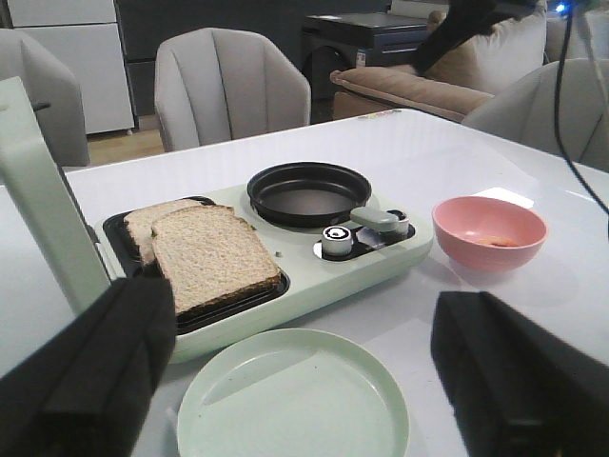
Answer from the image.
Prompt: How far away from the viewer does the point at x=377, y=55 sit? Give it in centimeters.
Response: About 209.8 cm.

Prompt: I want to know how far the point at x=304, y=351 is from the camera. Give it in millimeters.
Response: About 451 mm.

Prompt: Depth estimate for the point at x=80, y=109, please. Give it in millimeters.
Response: About 1545 mm.

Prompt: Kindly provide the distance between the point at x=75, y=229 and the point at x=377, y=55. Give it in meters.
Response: About 1.973 m.

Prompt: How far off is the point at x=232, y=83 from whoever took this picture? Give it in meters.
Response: About 1.446 m.

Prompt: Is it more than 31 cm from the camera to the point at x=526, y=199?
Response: Yep.

